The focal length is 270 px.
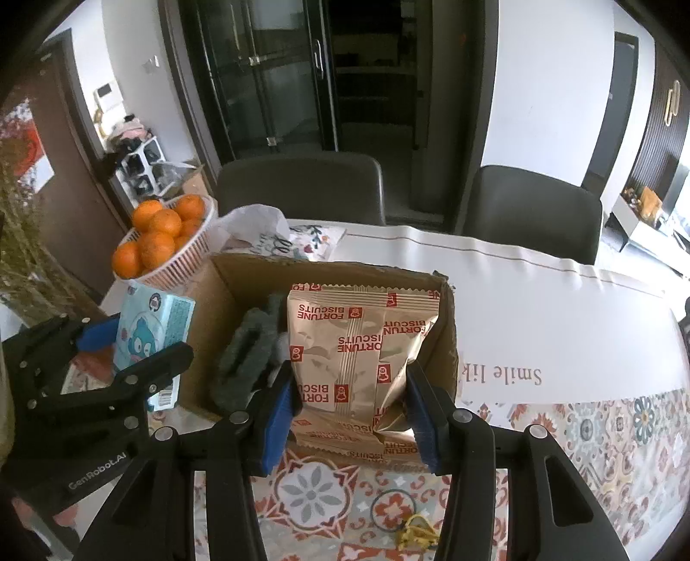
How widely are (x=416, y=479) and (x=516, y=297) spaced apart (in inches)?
12.00

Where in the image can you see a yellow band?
[413,535]

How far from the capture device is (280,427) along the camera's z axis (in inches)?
3.13

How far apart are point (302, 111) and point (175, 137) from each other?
82.2cm

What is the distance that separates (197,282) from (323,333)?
0.186 metres

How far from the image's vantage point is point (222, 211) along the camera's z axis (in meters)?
0.536

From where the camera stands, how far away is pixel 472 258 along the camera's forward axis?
414mm

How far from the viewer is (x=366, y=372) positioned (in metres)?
0.095

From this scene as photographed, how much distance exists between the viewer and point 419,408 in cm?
8.2

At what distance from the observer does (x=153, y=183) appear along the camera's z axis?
1.231 m

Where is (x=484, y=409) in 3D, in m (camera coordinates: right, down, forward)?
(0.164, 0.136, 0.273)

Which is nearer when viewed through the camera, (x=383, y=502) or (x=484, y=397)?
(x=383, y=502)

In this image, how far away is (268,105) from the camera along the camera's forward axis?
1086 millimetres

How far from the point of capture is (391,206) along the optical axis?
1.616 meters

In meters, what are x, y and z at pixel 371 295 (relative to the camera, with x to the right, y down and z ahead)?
(0.010, -0.001, 0.112)

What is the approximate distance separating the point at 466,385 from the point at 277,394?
280 millimetres

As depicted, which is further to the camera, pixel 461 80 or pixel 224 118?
pixel 224 118

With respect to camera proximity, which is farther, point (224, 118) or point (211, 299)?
point (224, 118)
